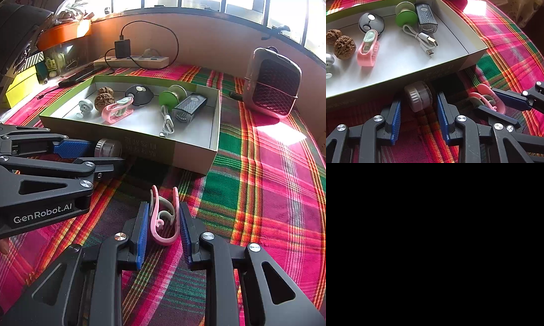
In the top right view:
Q1. I'm curious how wide the small round jar at x=418, y=97 is. Give it in mm. Leave out the unit.
A1. 21

Q2. Is the green spool at x=406, y=14 nearer to the camera than the small round jar at x=418, y=97, or the other way round?
A2. small round jar

Q3. Work out how far the grey rectangular light at x=425, y=17 is from the camera's viewpoint. Give it in mm. Leave out the unit.
A3. 177

